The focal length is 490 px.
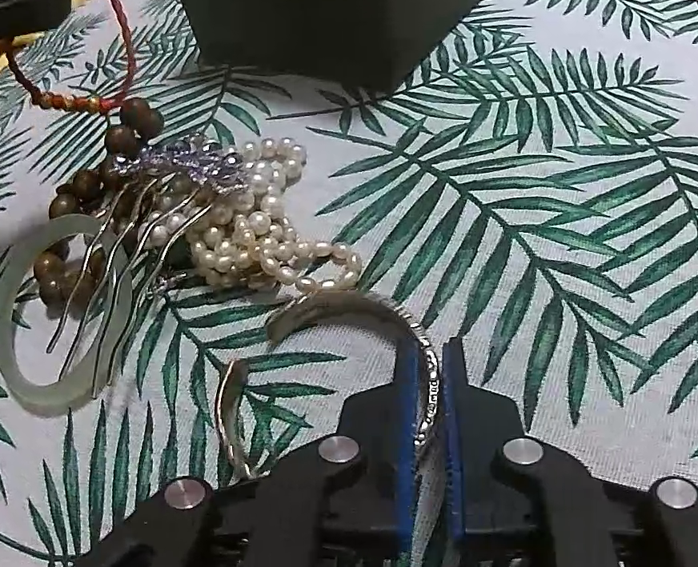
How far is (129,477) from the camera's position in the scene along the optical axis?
13.0cm

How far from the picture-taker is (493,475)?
77 millimetres

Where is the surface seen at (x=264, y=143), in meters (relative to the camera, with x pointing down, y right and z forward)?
(-0.054, -0.035, 0.189)

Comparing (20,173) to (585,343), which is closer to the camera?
(585,343)

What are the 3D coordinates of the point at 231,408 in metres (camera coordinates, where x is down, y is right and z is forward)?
(0.036, -0.034, 0.136)

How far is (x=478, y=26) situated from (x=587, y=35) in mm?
58

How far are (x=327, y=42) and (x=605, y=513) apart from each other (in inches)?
7.78

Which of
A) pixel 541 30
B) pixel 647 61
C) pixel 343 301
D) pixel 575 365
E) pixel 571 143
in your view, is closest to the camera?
pixel 575 365

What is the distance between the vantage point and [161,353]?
151 mm

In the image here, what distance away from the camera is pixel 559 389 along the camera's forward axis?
0.395 feet

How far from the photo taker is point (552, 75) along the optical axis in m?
0.19

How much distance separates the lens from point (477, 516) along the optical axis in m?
0.07

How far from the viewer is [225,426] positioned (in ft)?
0.44

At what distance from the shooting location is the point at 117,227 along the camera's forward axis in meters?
0.17

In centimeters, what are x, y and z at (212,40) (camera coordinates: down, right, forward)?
(-12.7, -7.8, 23.5)

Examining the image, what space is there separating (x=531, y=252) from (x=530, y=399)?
48mm

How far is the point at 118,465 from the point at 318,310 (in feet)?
0.27

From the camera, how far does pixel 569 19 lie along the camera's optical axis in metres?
0.22

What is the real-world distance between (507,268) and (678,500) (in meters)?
0.09

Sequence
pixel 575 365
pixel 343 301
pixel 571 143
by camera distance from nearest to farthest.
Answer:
pixel 575 365
pixel 343 301
pixel 571 143

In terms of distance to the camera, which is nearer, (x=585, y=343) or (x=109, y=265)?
(x=585, y=343)

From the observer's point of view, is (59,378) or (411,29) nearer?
(59,378)

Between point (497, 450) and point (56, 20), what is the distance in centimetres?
19.7
